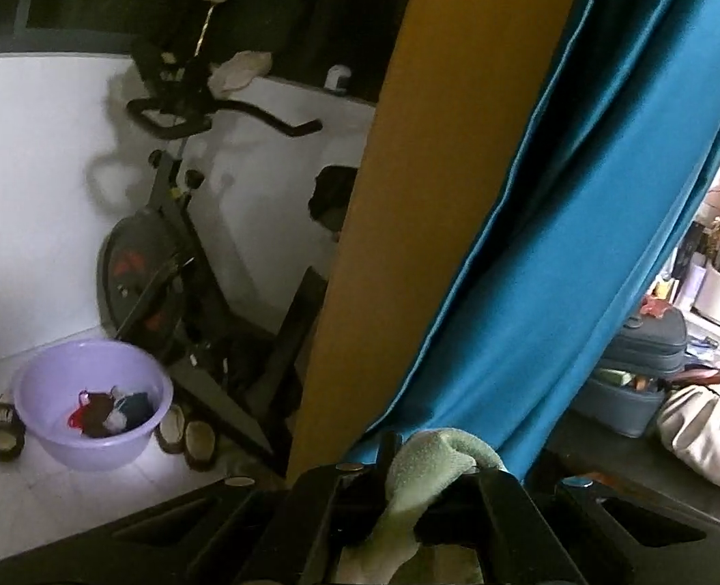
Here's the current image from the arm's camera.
In camera coordinates, the surface at (441,358) has a depth of 53 cm.
The image puts the teal curtain at pixel (596,200) at a depth of 41 cm.
Comparing how far the garment at pixel (429,474) and the surface at (366,396) are from the camera, the nearer is the garment at pixel (429,474).
In this photo, of the cluttered worktop at pixel (624,459) and the surface at (702,285), the one closer to the camera is the cluttered worktop at pixel (624,459).
Between the surface at (285,239) and the surface at (486,373), the nearer to the camera turns out to be the surface at (486,373).
Along the camera's viewing axis, the surface at (568,399) is 55 cm out.
